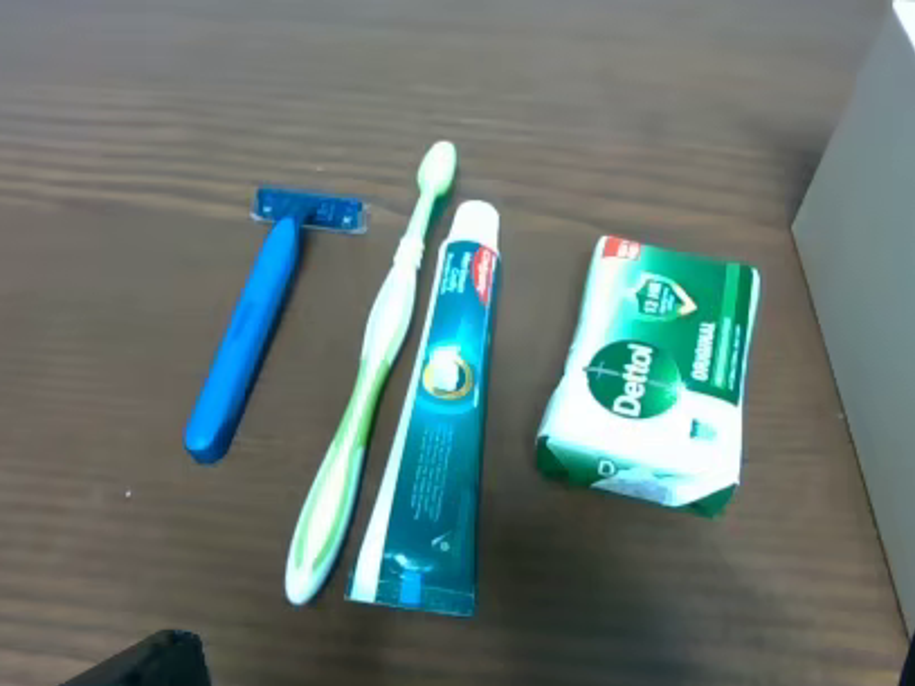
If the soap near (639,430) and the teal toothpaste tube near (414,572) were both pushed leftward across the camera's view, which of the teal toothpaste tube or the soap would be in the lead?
The teal toothpaste tube
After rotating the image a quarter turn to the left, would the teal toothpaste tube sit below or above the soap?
Below
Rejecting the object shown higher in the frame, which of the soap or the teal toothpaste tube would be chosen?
The teal toothpaste tube
